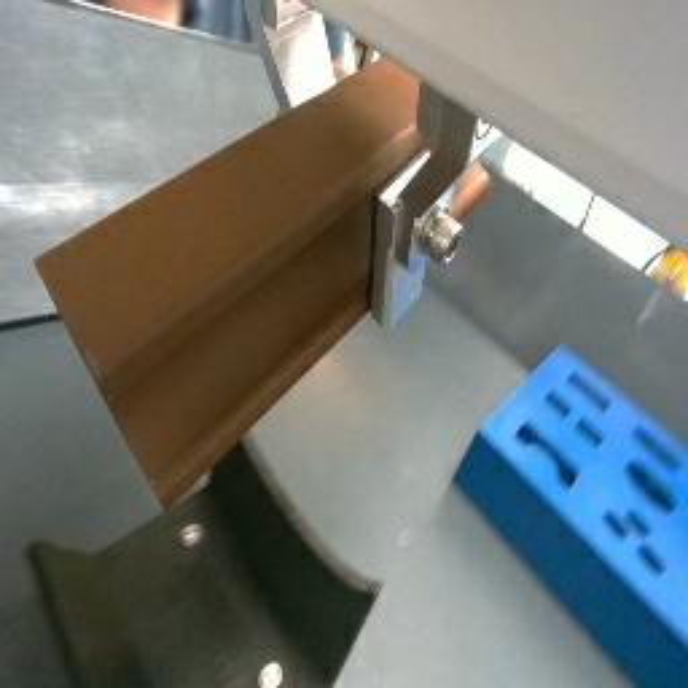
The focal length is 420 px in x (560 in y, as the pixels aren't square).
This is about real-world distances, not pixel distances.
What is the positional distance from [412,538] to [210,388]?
0.234 meters

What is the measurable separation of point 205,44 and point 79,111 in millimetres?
160

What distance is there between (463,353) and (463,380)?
0.158 ft

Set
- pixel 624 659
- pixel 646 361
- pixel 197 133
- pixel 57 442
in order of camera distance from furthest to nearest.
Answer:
pixel 646 361
pixel 197 133
pixel 624 659
pixel 57 442

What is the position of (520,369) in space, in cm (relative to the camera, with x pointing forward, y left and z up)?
(54.2, -23.9, -2.5)

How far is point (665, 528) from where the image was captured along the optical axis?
33.3 centimetres

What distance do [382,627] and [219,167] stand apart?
0.228 metres

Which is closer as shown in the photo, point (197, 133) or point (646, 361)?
point (197, 133)

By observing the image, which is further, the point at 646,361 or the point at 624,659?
the point at 646,361

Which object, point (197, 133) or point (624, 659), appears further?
point (197, 133)

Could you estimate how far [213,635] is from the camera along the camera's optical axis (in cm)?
21.8

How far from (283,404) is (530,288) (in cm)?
35.4

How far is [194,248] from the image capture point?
0.104 m

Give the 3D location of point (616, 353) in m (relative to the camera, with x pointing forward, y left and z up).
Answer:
(0.484, -0.327, -0.008)

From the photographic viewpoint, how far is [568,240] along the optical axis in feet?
1.655

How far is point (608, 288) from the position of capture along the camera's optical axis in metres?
0.485

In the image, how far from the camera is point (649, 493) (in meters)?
0.384

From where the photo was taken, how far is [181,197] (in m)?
0.115

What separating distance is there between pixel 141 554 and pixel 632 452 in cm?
42.3

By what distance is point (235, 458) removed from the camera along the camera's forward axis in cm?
24.3

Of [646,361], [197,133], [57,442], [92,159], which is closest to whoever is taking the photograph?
[57,442]

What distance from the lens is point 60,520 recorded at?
23.7 cm

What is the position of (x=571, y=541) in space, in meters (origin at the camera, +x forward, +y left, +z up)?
(0.303, -0.171, -0.108)
